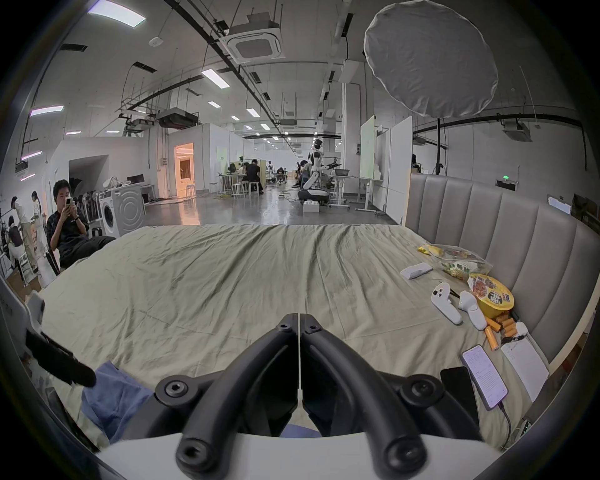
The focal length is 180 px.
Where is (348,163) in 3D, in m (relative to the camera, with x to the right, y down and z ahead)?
(1.564, -2.473, 5.227)

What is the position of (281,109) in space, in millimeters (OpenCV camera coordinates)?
(-842, -5761, 6401)

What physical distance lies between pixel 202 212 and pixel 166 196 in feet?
13.61

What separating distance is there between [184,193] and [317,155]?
224.10 inches

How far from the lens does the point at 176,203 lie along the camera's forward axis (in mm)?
5008

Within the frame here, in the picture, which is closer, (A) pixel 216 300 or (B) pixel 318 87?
(A) pixel 216 300

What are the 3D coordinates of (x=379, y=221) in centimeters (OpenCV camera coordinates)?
(145.0, -33.7, 301.4)

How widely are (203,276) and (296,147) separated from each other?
709.3 cm

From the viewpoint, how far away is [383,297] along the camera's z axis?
1.409 feet

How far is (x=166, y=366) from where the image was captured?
211mm

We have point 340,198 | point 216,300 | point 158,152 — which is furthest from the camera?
point 158,152

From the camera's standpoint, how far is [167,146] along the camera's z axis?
17.936ft

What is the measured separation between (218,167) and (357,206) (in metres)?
5.71

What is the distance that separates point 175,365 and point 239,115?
854.2 cm

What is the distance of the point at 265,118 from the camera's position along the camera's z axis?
637.9cm

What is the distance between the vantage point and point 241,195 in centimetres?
547.4

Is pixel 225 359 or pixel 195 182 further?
pixel 195 182

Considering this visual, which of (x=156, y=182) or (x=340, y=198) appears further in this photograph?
(x=156, y=182)

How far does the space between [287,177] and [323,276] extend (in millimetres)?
6721

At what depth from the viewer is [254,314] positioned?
1.240 feet

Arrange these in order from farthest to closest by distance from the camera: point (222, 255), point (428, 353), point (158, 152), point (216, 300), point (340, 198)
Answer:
point (158, 152)
point (340, 198)
point (222, 255)
point (216, 300)
point (428, 353)

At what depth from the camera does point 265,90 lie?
554.1 centimetres

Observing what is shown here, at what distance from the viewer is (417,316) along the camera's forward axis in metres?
0.35
